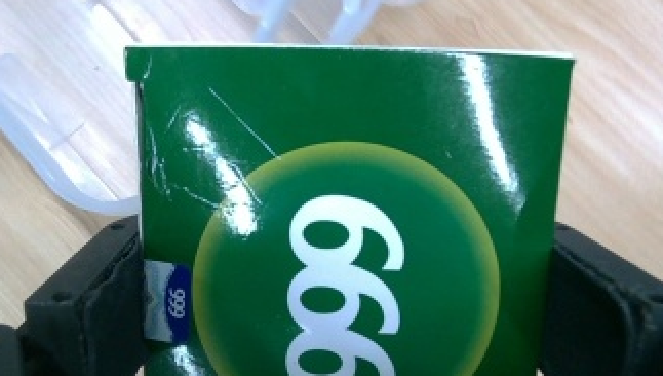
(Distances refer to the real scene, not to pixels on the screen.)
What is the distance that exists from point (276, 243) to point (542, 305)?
4.9 centimetres

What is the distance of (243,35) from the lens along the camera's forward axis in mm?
312

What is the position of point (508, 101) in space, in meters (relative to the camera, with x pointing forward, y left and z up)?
(0.077, -0.029, 0.014)

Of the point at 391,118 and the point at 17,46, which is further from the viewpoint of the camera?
the point at 17,46

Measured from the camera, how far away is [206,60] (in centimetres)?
7.4

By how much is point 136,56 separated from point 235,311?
0.047 metres

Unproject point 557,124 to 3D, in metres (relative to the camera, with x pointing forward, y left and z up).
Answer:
(0.079, -0.038, 0.011)

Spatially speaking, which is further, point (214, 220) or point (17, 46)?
point (17, 46)

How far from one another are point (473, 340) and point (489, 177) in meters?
0.029

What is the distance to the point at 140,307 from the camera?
3.04 inches

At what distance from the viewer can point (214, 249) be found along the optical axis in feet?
0.253

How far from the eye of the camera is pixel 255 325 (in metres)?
0.078

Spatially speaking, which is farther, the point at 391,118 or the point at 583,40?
the point at 583,40

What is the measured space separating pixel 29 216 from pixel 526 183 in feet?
0.948

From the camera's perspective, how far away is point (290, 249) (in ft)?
0.254

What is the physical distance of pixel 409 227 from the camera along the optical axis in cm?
7.8

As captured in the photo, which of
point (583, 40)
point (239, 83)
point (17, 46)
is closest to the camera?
point (239, 83)

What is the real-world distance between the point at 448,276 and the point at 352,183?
0.93 inches

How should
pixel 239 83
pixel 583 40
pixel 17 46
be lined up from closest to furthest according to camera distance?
pixel 239 83 < pixel 17 46 < pixel 583 40

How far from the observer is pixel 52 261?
0.852 ft

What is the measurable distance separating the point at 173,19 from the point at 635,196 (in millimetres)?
350

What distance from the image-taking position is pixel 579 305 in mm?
75

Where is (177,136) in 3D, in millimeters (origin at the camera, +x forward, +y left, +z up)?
(75, 27, 9)
